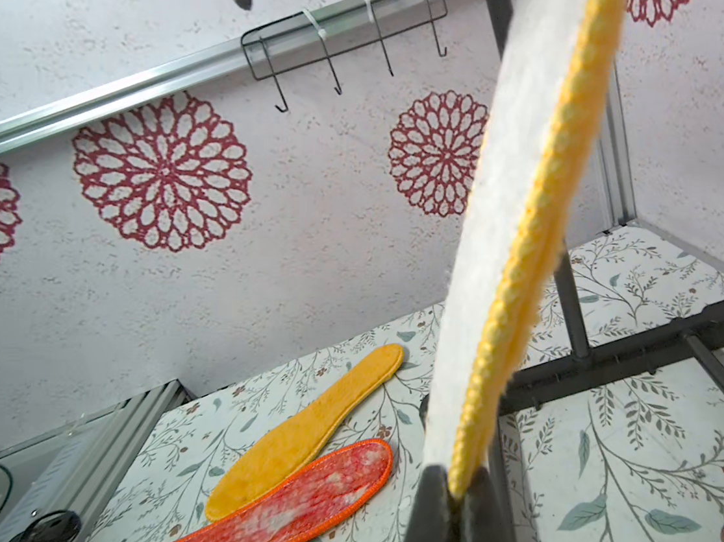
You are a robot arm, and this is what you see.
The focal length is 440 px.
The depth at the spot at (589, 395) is 36.0 cm.
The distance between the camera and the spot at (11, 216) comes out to 67.2 cm.
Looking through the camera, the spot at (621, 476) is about 29.0 cm away.
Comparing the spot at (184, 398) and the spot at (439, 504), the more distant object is the spot at (184, 398).
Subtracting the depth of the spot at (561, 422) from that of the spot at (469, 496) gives -27.0 cm.
